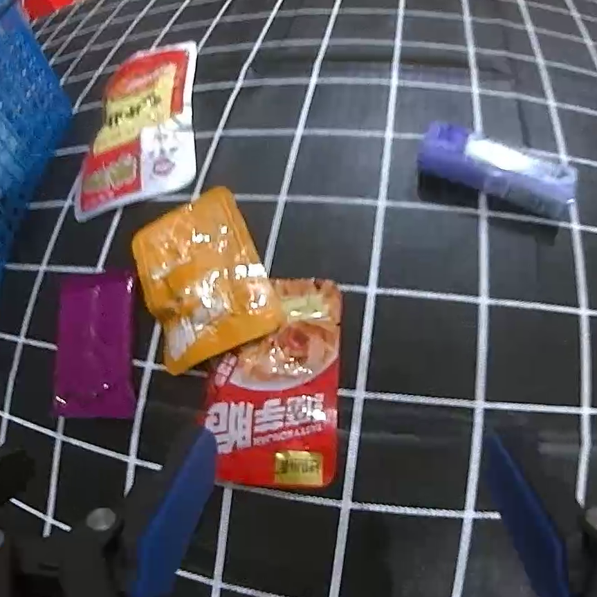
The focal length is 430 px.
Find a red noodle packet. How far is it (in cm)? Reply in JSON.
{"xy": [277, 396], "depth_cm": 17.5}
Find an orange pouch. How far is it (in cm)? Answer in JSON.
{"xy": [203, 277], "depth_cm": 19.3}
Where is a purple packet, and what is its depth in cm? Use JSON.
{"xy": [94, 347], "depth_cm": 18.7}
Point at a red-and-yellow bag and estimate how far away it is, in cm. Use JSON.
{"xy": [139, 126], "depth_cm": 22.4}
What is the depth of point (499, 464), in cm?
9.9
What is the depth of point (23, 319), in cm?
20.5
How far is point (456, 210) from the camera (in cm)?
20.2
